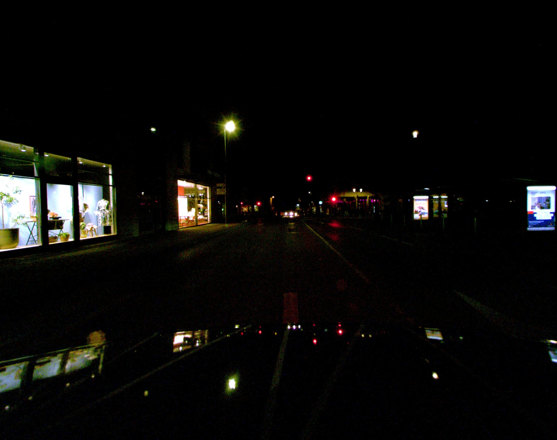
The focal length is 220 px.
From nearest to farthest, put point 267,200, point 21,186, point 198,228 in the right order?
point 21,186, point 198,228, point 267,200

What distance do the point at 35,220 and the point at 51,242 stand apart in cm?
87

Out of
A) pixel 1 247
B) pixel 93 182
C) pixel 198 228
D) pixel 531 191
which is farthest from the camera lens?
pixel 198 228

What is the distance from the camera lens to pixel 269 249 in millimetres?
9006

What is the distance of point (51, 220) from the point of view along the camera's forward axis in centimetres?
841

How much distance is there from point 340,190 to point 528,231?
29.7 metres

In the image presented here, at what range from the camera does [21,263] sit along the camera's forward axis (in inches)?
272

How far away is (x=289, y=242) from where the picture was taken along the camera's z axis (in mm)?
10517

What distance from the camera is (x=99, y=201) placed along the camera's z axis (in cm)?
1076

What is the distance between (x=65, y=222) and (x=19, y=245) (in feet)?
5.55

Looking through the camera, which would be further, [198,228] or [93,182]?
[198,228]

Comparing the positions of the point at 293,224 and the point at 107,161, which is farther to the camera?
the point at 293,224

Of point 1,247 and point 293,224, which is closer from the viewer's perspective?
point 1,247

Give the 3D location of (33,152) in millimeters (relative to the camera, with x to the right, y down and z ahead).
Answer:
(-7861, -2189, 7485)

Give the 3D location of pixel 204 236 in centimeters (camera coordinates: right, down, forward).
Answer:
(-429, 93, 1316)

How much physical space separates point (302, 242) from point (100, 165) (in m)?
10.2

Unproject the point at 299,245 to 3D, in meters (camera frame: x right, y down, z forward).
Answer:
(0.92, 1.13, 9.64)

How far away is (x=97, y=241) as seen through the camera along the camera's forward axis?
979 centimetres

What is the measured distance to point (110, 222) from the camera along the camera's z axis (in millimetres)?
10635

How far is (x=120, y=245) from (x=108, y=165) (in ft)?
11.9

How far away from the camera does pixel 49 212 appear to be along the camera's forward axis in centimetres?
872

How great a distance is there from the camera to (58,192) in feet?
29.7

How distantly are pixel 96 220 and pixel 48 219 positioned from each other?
7.53ft
